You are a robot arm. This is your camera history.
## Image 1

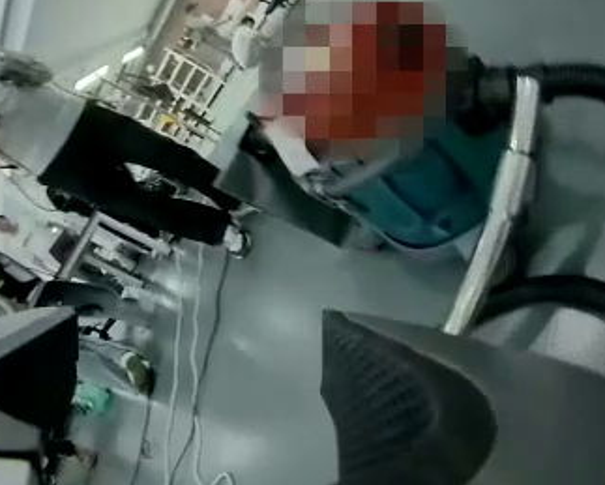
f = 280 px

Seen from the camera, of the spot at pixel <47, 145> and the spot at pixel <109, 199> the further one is the spot at pixel <109, 199>.
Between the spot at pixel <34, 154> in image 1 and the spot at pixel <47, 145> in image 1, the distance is six centimetres.
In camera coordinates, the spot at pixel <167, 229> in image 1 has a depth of one hundred thirteen centimetres.
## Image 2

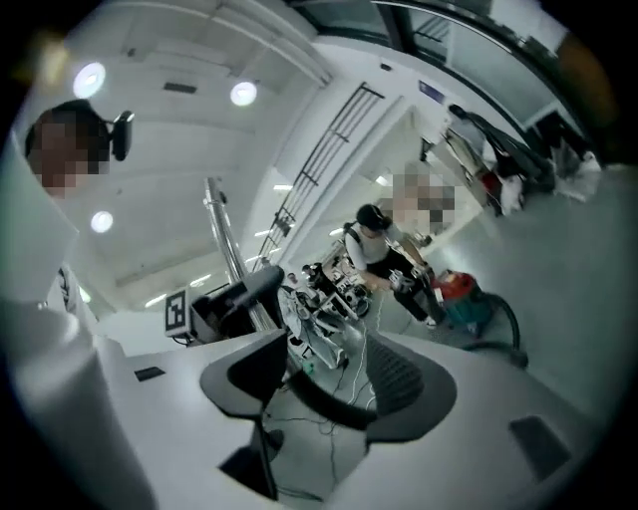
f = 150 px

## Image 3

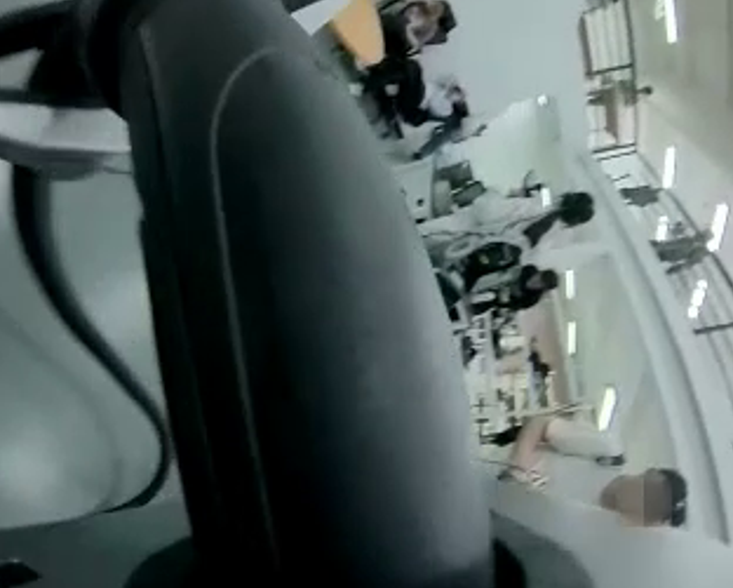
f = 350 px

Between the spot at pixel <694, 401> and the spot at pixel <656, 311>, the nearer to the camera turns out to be the spot at pixel <694, 401>.
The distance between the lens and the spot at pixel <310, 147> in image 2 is three hundred fifty-nine centimetres.
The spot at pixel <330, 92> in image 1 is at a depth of thirty-one centimetres.
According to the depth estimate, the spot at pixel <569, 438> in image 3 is one hundred fourteen centimetres from the camera.
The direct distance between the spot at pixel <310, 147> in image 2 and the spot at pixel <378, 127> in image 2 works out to one hundred ninety-one centimetres.
